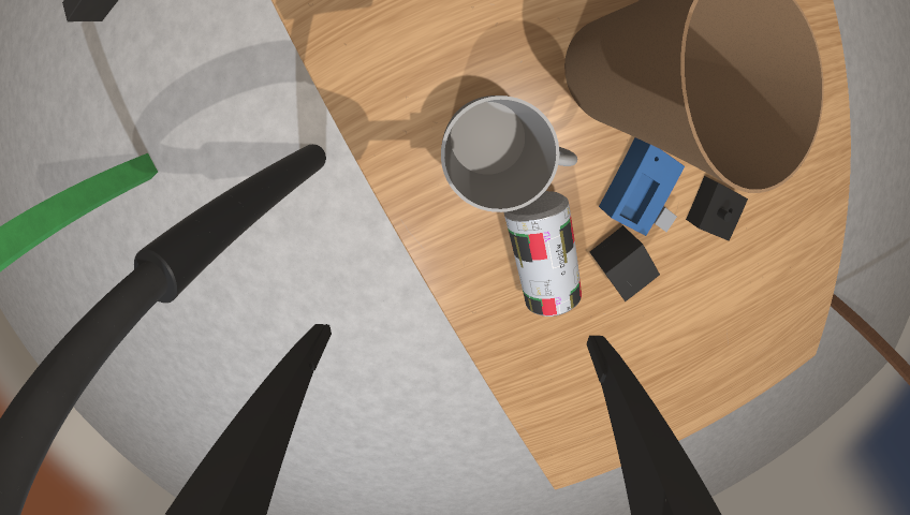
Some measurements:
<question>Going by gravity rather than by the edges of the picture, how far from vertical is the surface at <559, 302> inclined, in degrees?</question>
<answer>89 deg.</answer>
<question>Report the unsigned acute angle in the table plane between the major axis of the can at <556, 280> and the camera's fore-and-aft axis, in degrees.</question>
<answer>13 deg.</answer>
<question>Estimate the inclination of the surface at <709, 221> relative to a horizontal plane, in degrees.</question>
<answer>1 deg.</answer>
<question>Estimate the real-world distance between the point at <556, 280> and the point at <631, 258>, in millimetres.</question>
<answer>92 mm.</answer>
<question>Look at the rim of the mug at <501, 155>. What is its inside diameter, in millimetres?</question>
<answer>88 mm.</answer>
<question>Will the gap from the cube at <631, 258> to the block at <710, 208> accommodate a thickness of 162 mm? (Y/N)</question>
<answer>N.</answer>
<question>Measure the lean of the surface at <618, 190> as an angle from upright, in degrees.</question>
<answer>0 deg.</answer>
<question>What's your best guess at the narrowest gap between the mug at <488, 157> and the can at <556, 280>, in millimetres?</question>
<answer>23 mm.</answer>
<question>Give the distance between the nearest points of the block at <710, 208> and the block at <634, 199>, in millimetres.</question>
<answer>64 mm.</answer>
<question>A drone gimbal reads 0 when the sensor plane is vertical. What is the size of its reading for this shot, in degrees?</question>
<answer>63 deg.</answer>
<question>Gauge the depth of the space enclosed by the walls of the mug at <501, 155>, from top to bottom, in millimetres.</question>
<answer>89 mm.</answer>
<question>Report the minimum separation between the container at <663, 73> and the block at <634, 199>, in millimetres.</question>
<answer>15 mm.</answer>
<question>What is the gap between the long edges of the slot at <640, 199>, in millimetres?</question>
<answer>27 mm.</answer>
